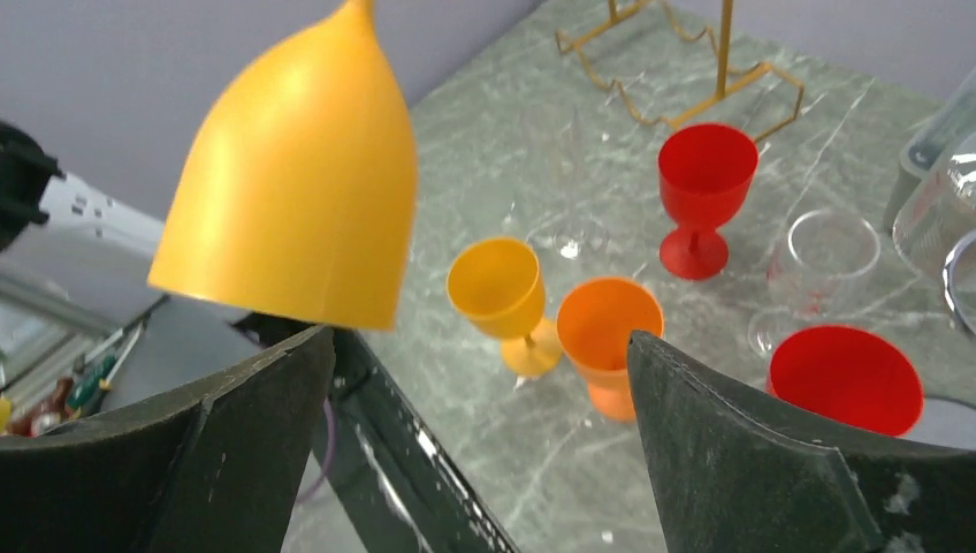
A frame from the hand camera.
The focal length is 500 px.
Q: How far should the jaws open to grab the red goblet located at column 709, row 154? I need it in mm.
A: 70 mm
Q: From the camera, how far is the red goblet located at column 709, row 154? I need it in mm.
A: 479 mm
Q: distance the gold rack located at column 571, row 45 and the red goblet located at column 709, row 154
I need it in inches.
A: 17.5 in
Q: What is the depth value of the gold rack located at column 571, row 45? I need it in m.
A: 0.826 m
